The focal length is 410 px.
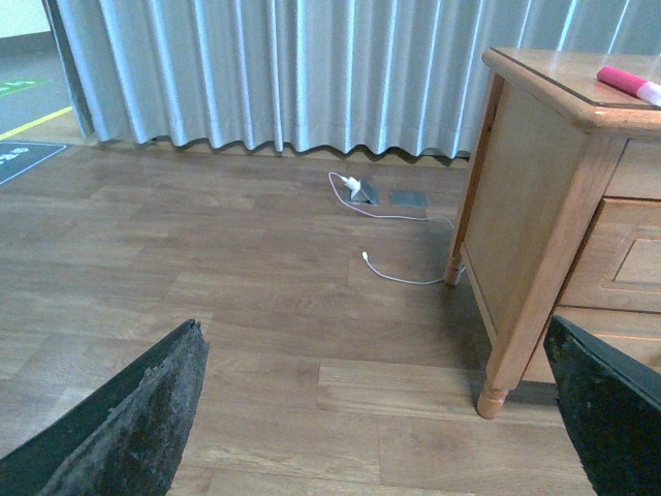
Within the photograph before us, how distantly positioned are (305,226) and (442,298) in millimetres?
459

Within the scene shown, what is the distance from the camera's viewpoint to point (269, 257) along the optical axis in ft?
3.55

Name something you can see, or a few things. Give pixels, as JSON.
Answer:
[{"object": "white cable", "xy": [392, 277]}]

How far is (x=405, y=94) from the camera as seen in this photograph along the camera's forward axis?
1584 millimetres

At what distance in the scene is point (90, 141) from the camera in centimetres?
173.8

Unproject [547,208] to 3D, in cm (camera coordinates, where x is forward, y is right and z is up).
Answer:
(49.0, 26.0, 5.5)

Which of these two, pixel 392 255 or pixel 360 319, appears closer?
pixel 360 319

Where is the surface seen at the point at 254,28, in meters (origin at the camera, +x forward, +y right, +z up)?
(1.444, -0.267, 0.795)

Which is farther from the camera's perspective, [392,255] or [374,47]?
[374,47]

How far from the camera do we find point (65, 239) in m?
1.12

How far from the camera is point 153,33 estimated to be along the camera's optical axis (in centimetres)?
143.7

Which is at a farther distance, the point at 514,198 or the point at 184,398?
the point at 514,198

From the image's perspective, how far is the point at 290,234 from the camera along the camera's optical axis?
46.58 inches

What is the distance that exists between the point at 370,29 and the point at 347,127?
35.3 centimetres

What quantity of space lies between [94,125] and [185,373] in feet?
6.20

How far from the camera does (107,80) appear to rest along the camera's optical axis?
5.163ft

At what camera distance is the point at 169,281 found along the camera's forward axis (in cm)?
98.6

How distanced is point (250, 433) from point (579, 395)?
2.162 ft
